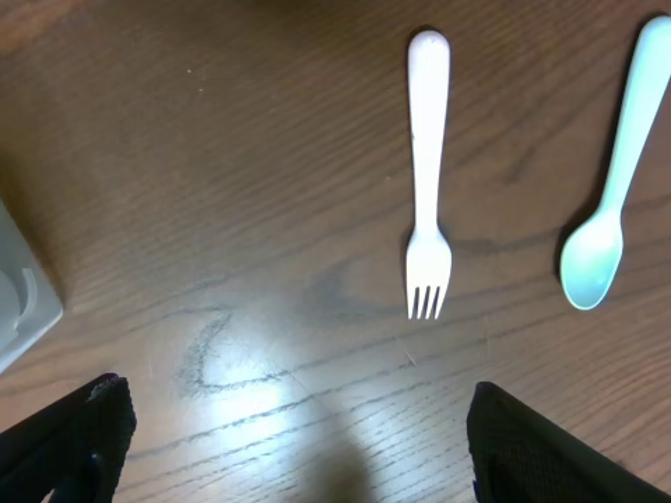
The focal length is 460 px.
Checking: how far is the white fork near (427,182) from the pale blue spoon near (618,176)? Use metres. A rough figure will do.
0.10 metres.
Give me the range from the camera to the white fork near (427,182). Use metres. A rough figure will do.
0.26 metres.
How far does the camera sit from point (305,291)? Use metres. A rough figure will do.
0.27 metres.
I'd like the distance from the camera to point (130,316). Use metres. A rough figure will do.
0.26 metres.
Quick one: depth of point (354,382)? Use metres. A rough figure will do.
0.28 metres.
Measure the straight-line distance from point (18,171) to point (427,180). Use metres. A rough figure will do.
0.23 metres.
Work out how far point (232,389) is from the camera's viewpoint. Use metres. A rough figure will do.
0.28 metres.
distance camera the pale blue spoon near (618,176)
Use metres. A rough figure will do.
0.26 metres.
